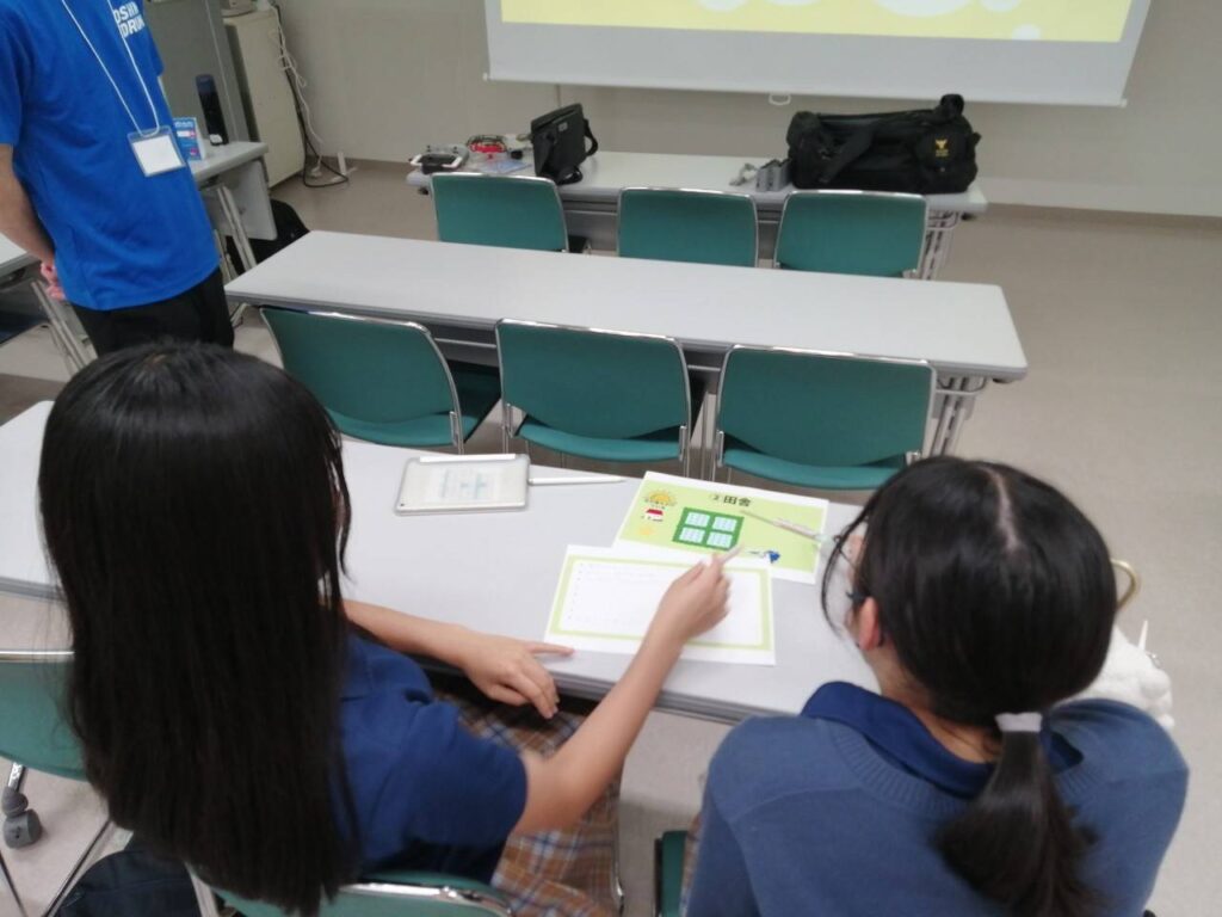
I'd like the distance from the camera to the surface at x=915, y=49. about 389.0 centimeters
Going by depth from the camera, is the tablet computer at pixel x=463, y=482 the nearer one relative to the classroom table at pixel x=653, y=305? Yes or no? yes
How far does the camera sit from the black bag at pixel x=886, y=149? about 307.4 centimeters
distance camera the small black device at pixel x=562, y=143 about 301.2 centimeters
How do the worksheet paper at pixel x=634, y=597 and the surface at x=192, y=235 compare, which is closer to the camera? the worksheet paper at pixel x=634, y=597
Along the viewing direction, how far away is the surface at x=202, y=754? about 96.8 centimeters
